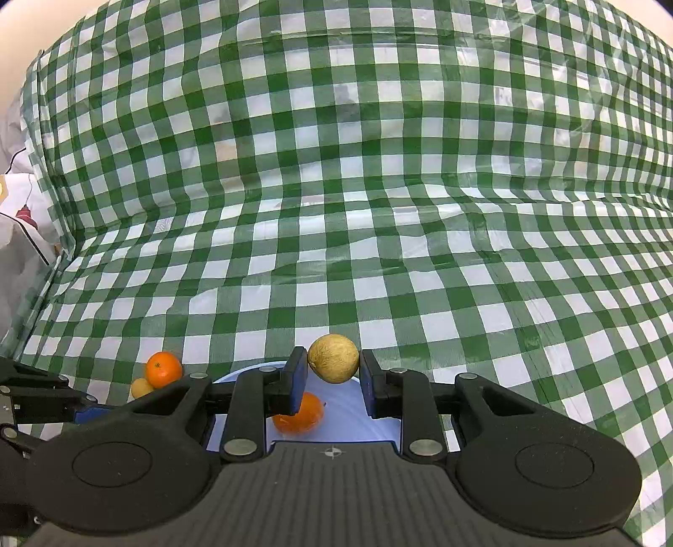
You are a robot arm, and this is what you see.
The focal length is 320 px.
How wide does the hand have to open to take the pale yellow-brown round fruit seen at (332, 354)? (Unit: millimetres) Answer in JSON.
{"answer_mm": 21}
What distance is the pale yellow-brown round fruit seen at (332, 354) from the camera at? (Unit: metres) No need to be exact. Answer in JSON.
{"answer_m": 0.13}
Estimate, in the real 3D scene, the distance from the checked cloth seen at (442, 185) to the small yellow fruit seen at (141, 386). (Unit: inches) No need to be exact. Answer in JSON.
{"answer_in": 19}
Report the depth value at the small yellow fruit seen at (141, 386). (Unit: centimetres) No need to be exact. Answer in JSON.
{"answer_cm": 25}
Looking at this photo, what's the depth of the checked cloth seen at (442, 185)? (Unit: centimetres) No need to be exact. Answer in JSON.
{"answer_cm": 45}
